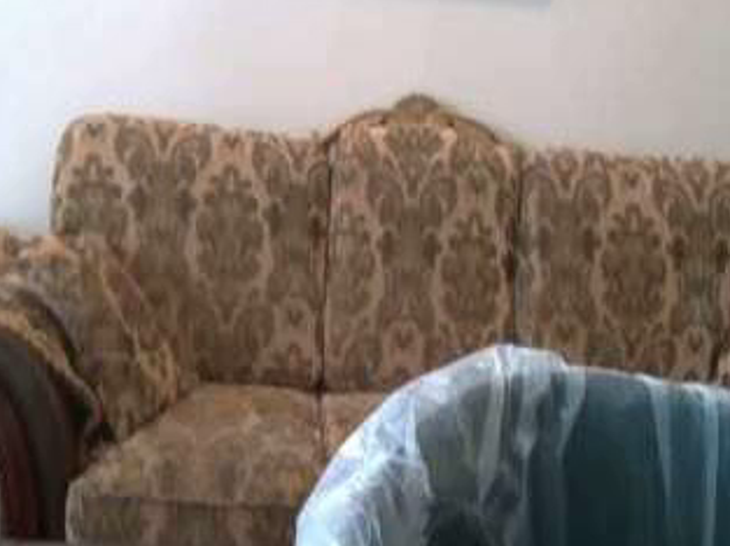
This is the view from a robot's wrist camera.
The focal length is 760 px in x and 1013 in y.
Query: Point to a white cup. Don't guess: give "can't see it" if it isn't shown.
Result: can't see it
